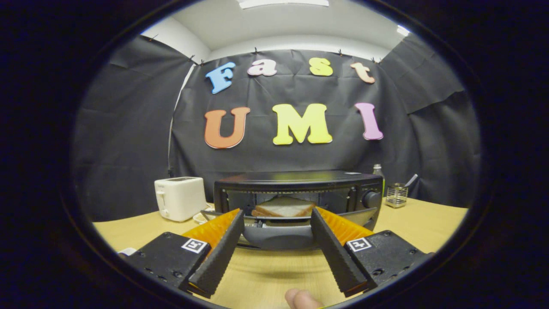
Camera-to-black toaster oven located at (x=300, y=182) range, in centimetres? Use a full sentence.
The black toaster oven located at (x=300, y=182) sits 24.6cm from the camera.
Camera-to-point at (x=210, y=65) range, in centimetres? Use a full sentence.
The point at (x=210, y=65) sits 89.7cm from the camera.
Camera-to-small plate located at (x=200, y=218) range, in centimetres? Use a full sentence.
The small plate located at (x=200, y=218) sits 40.5cm from the camera.
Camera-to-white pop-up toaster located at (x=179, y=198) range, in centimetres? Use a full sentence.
The white pop-up toaster located at (x=179, y=198) sits 36.1cm from the camera.
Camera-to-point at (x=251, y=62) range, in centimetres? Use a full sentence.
The point at (x=251, y=62) sits 88.6cm from the camera.
